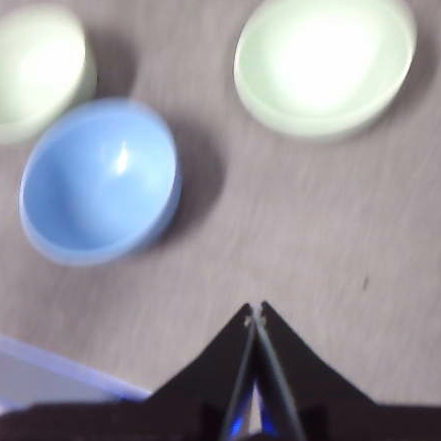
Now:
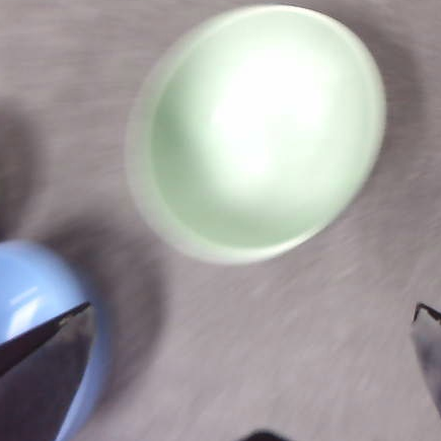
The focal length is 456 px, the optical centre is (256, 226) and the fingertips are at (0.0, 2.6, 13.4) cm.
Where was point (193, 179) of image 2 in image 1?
[263, 84]
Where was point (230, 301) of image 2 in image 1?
[277, 177]
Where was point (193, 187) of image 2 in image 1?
[263, 87]
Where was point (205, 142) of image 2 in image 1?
[274, 68]
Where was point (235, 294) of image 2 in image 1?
[282, 173]
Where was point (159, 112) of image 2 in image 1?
[248, 41]
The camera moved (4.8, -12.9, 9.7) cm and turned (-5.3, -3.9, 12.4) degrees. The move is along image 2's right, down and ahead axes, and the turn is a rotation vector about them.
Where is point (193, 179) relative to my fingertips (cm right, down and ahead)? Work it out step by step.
In image 1: (263, 84)
Lens distortion: small
Corrected for the turn = (263, 84) rotated by (5.3, 3.9, -12.4) degrees = (258, 35)
Parallax in y = 35 - 179 = -144 px
Pixels from centre = 35 - 226 = -191 px
Depth = (focal length * move down - pixels from centre * move ahead) / parallax = (456 * (-12.9) - (-191) * 9.7) / (-144) = (-5882.4 - (-1852.7)) / (-144) = -4029.7 / (-144) = 28.0 cm
Right of the camera = (x - centre x) * depth / focal length = (193 - 256) * 28.0 / 456 = -3.9 cm
Down from the camera = (y - centre y) * depth / focal length = (179 - 226) * 28.0 / 456 = -2.9 cm
Offset = (right, down, depth) - fingertips = (-3.9, -2.9, 28.0) - (0.0, 2.6, 13.4) = (-3.9, -5.5, 14.6) cm
Between the fingers? no
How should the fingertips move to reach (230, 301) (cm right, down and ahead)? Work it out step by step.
In image 1: (277, 177)
Lens distortion: small
Corrected for the turn = (277, 177) rotated by (5.3, 3.9, -12.4) degrees = (293, 127)
Parallax in y = 127 - 301 = -174 px
Pixels from centre = 127 - 226 = -99 px
Depth = (focal length * move down - pixels from centre * move ahead) / parallax = (456 * (-12.9) - (-99) * 9.7) / (-174) = (-5882.4 - (-960.3)) / (-174) = -4922.1 / (-174) = 28.3 cm
Right of the camera = (x - centre x) * depth / focal length = (230 - 256) * 28.3 / 456 = -1.6 cm
Down from the camera = (y - centre y) * depth / focal length = (301 - 226) * 28.3 / 456 = 4.7 cm
Offset = (right, down, depth) - fingertips = (-1.6, 4.7, 28.3) - (0.0, 2.6, 13.4) = (-1.6, 2.1, 14.9) cm
Between the fingers? no
